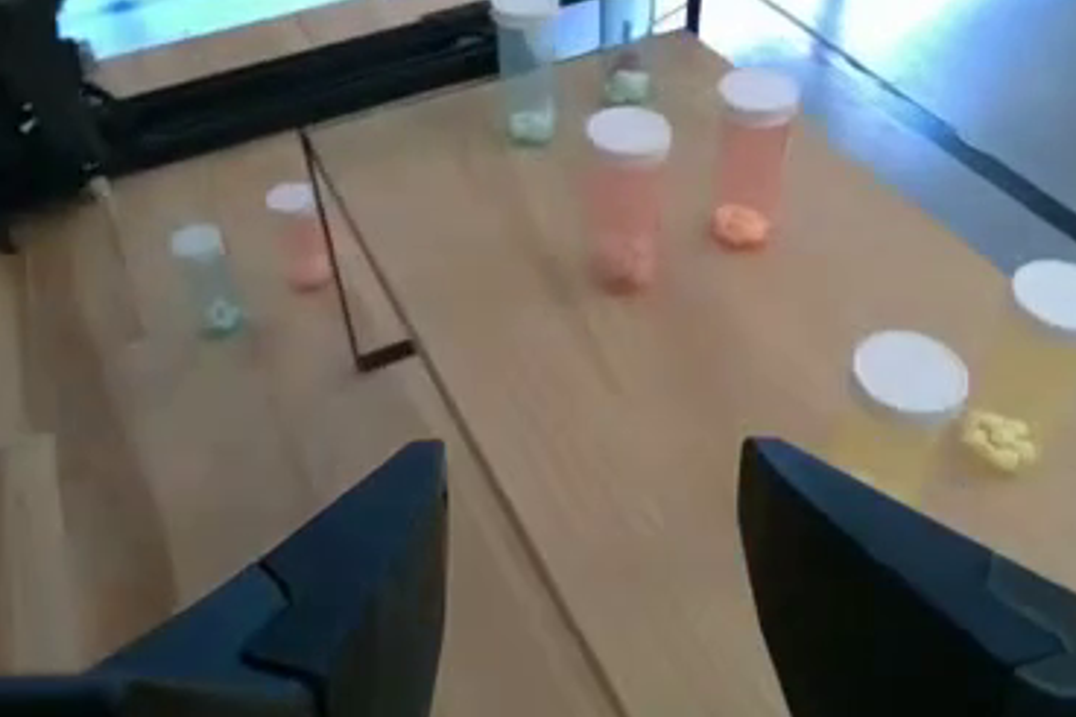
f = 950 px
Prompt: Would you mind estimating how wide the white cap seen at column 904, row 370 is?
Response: 1.0 inches.

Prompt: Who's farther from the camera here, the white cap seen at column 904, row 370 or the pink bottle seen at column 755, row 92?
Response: The pink bottle.

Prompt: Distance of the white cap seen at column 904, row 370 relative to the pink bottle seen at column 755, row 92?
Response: 5.1 inches.

